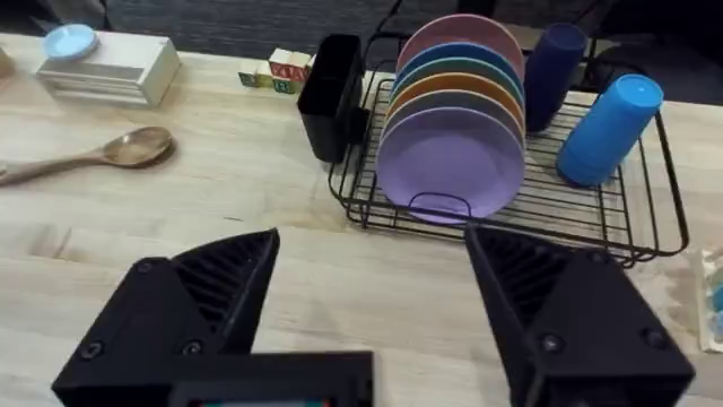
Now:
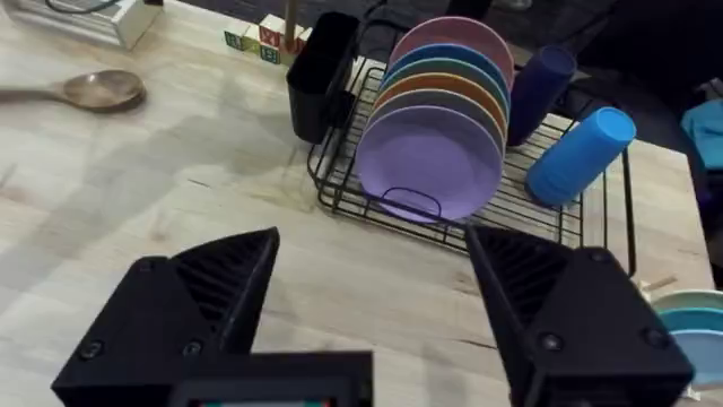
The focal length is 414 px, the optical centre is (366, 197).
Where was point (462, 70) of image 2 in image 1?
[468, 67]
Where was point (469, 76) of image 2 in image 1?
[476, 71]
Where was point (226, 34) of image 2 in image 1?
[240, 75]
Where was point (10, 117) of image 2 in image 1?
[62, 185]
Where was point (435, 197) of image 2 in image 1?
[462, 197]
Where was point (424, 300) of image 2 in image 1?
[467, 302]
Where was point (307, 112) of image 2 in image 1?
[323, 135]
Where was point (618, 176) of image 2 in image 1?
[655, 144]
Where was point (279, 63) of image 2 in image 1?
[293, 93]
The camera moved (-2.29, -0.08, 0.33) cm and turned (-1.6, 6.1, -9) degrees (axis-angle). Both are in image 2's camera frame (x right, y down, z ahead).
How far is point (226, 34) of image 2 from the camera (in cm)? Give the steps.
In image 1: (240, 75)
Lens distortion: small
With the camera's turn undone = (240, 75) rotated by (1.6, -6.1, 9) degrees = (212, 35)
Disparity in x = 212 - 226 = -14 px
Pixels from centre = 212 - 366 = -154 px
Depth = (focal length · move right - pixels from centre · move ahead) / disparity = (414 · (-2.29) - (-154) · 0.33) / (-14) = (-948.06 - (-50.82)) / (-14) = -897.24 / (-14) = 64.1 cm
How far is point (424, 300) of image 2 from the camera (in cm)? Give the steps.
In image 1: (467, 302)
Lens distortion: small
With the camera's turn undone = (467, 302) rotated by (1.6, -6.1, 9) degrees = (405, 299)
Disparity in x = 405 - 424 = -19 px
Pixels from centre = 405 - 366 = 39 px
Depth = (focal length · move right - pixels from centre · move ahead) / disparity = (414 · (-2.29) - 39 · 0.33) / (-19) = (-948.06 - 12.87) / (-19) = -960.93 / (-19) = 50.6 cm
